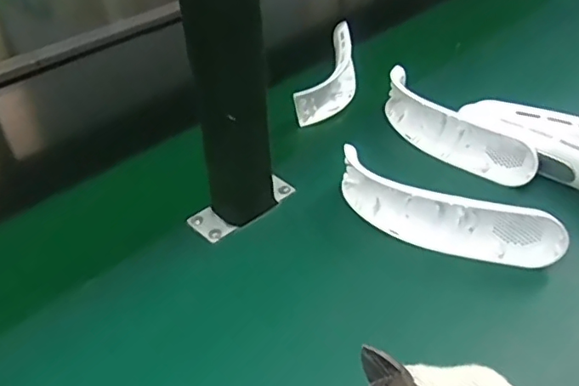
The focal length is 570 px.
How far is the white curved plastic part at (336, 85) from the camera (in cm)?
69.3
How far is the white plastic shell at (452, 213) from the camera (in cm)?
47.9
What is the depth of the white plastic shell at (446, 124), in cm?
58.0
